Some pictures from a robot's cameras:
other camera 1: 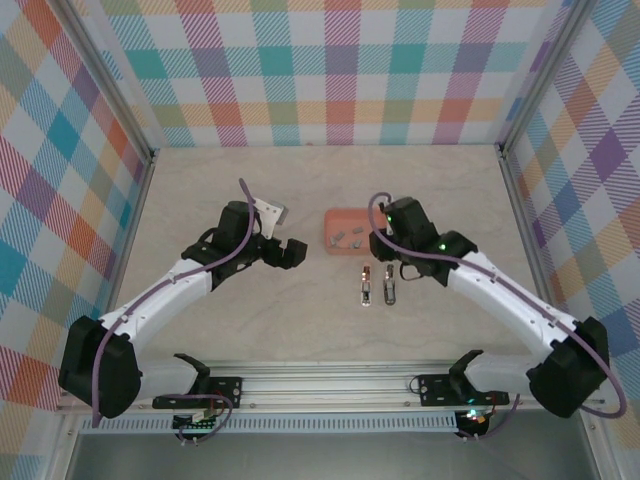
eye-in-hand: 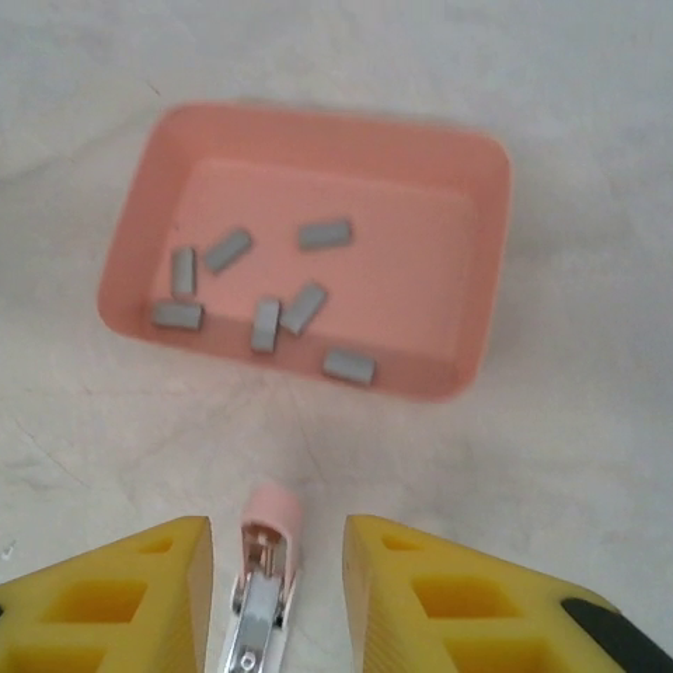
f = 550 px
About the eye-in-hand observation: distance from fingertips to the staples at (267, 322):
8 inches
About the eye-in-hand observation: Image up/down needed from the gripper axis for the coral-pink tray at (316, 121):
up
